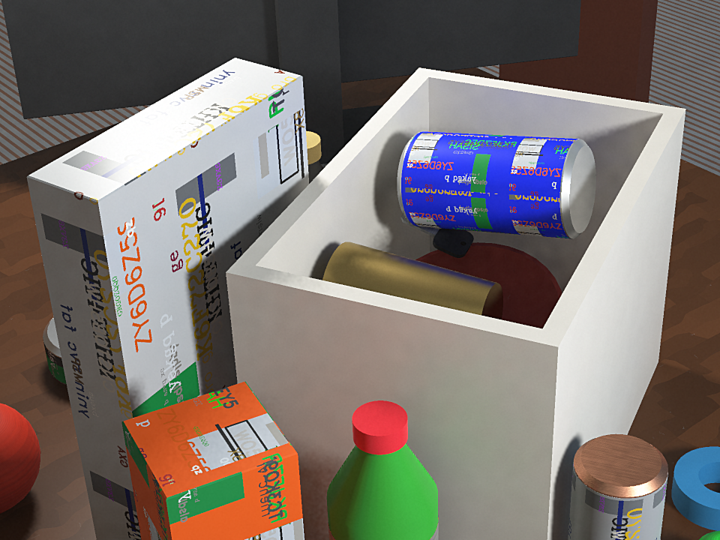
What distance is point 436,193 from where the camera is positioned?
35.52 inches

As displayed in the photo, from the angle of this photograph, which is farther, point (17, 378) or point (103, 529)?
point (17, 378)

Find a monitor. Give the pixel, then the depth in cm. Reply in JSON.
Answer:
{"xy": [277, 34], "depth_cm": 127.5}

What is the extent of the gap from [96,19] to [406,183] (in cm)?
45.5

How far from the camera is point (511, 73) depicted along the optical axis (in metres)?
2.316

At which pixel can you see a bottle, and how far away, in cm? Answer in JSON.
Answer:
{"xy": [382, 482], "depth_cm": 72.8}

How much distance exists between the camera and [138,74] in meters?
1.269

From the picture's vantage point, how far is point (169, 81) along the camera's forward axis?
1.279 m

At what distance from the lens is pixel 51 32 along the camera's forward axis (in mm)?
1231

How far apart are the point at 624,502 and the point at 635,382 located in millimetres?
239

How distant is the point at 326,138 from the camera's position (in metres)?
1.314

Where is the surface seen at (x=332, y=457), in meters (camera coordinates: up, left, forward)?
(-0.115, 0.017, 0.827)

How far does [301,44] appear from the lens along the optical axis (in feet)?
4.122

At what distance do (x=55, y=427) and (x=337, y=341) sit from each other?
1.094ft

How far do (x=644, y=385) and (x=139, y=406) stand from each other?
0.404 meters

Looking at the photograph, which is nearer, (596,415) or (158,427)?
(158,427)

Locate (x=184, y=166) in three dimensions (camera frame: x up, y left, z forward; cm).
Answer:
(6.0, 10.2, 77.9)

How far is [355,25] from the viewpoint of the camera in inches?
50.61

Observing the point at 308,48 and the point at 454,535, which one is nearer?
the point at 454,535
